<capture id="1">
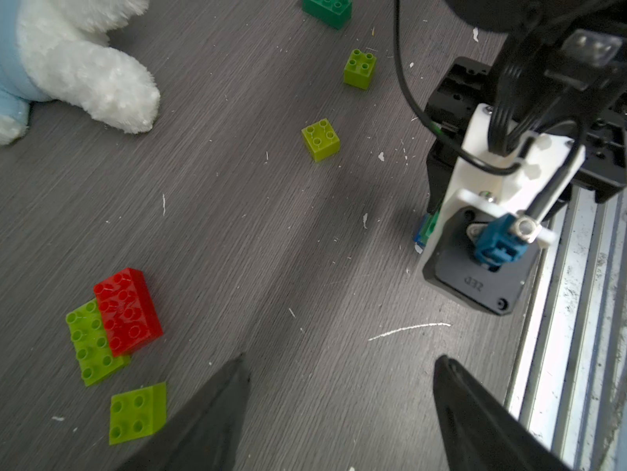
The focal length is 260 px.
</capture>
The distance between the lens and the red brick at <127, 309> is 10 in.
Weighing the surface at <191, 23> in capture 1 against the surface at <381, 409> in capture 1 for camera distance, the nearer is the surface at <381, 409> in capture 1.
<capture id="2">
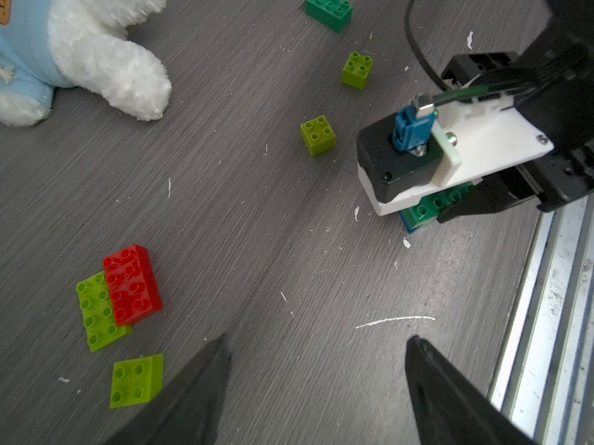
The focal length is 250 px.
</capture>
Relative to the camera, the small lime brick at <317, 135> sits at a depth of 11 in.
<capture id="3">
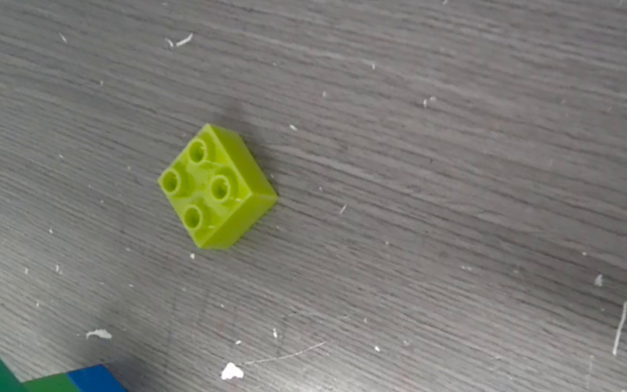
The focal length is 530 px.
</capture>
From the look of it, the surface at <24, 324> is 12 in from the camera.
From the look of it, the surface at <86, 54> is 11 in from the camera.
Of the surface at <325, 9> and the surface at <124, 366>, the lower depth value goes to the surface at <325, 9>.
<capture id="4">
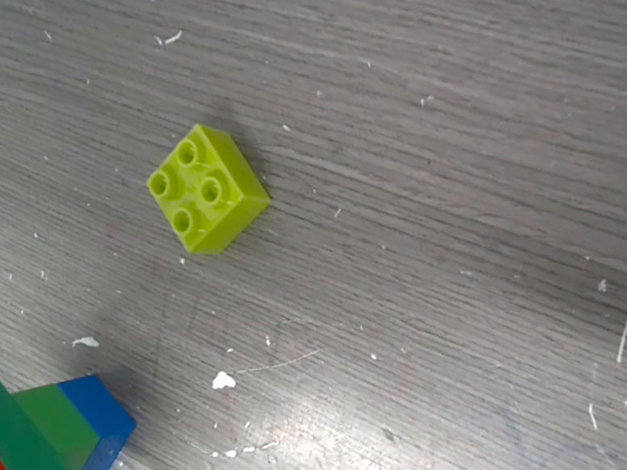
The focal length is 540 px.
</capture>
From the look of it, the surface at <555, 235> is 7 in from the camera.
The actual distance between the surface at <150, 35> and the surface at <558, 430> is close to 9 in.
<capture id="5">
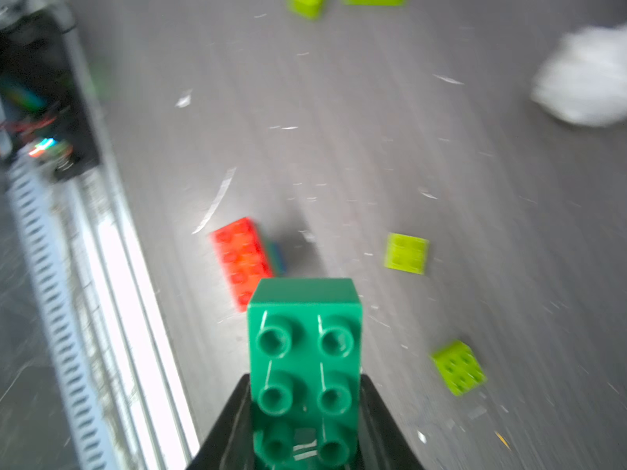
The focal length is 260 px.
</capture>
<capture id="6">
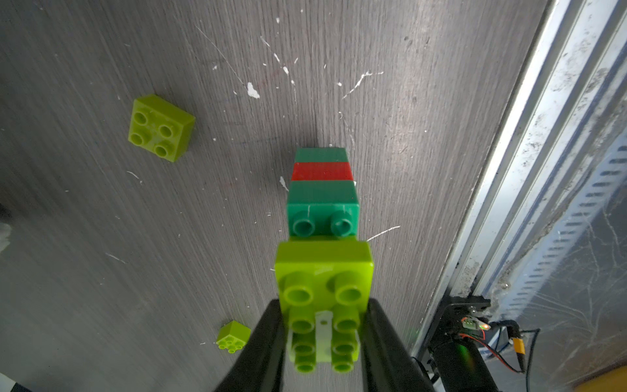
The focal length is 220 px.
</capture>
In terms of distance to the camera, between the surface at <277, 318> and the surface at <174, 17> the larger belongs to the surface at <174, 17>.
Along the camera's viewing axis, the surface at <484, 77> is 6 in out.
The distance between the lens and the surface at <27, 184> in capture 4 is 11 in.
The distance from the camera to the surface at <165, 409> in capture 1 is 9 in.
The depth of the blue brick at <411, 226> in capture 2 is 9 in.
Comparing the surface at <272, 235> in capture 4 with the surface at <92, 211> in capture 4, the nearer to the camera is the surface at <272, 235> in capture 4.
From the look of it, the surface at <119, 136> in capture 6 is 7 in from the camera.
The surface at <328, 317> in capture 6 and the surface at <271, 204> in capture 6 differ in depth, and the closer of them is the surface at <328, 317> in capture 6.
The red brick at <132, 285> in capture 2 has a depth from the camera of 10 in.
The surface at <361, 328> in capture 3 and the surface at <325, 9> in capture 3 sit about 4 in from each other.
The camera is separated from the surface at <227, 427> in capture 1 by 3 in.
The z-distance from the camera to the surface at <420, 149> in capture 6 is 7 in.
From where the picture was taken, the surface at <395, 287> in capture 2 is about 10 in away.
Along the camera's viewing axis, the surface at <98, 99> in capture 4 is 11 in out.
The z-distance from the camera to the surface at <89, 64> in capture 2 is 11 in.
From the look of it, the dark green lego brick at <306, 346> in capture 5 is 3 in from the camera.
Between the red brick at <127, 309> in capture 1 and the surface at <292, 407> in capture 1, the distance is 6 in.
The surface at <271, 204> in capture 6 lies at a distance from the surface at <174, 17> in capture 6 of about 5 in.
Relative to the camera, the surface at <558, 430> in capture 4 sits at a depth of 6 in.
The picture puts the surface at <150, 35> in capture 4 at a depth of 10 in.
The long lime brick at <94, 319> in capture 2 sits 10 in from the camera.
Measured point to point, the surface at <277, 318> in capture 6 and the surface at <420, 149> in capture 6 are 6 in apart.
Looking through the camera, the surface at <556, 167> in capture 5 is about 10 in away.
